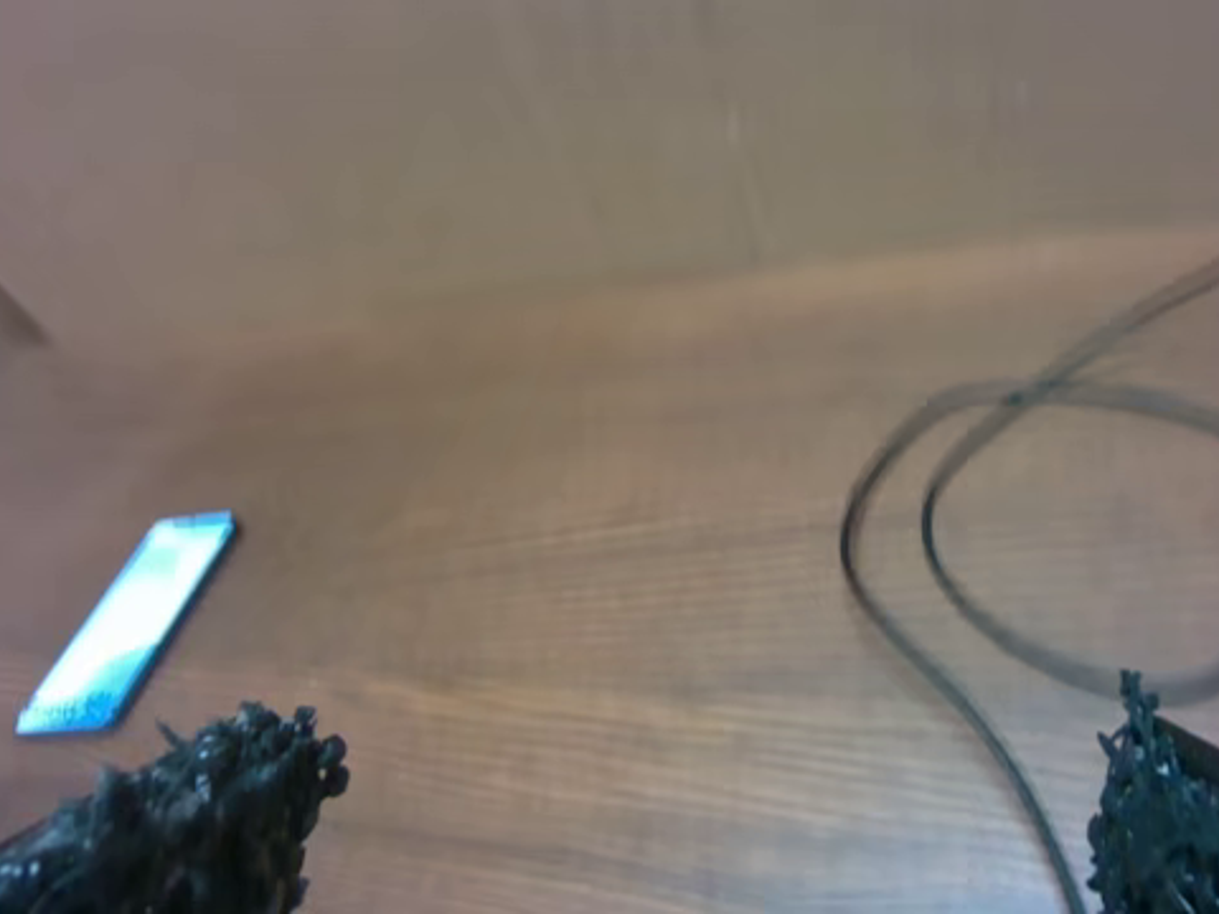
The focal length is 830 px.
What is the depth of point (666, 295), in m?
0.659
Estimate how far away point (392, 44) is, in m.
0.594
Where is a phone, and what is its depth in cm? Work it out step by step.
Location: (82, 696)
Edge pixels: (58, 732), (211, 514)
Apparent size = √((211 − 58)² + (732 − 514)²) = 266 px
Physical size ≈ 16.1 cm
Distance from the camera = focal length × physical size ÷ apparent size = 830 × 16.1 ÷ 266 = 50.2 cm
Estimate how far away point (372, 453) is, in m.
0.605
